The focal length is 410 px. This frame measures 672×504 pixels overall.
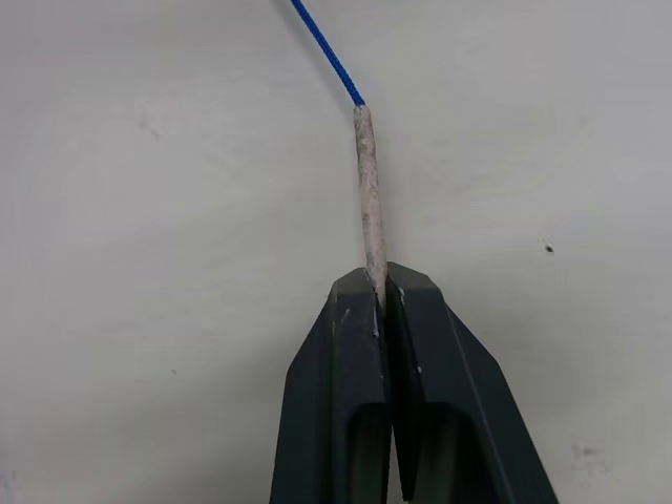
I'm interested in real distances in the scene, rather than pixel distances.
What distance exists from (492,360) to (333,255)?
0.152ft

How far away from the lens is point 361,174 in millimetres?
104

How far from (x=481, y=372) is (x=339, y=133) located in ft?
0.230

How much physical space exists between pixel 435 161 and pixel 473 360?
60mm

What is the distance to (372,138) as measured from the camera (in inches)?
4.18

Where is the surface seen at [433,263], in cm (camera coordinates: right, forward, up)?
(2.4, 10.3, -0.3)

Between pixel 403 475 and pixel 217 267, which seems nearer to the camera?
pixel 403 475

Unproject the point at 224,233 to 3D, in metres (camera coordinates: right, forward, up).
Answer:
(-0.027, 0.101, 0.004)

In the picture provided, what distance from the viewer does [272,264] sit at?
10.0cm

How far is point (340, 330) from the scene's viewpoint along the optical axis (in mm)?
68

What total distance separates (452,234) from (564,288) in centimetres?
3.2

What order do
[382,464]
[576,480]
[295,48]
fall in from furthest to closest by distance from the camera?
[295,48]
[576,480]
[382,464]

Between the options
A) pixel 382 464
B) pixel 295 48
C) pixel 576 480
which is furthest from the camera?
pixel 295 48

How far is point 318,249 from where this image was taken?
3.99 inches

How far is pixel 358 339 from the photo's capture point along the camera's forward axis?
0.066m

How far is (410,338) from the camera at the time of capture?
0.068 meters

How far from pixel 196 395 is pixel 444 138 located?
8.9cm

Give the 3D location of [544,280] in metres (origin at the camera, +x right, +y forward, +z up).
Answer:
(0.053, 0.105, -0.008)

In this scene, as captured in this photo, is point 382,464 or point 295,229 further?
point 295,229

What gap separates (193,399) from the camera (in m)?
0.090

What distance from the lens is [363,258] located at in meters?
0.102

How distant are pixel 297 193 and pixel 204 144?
0.091 feet
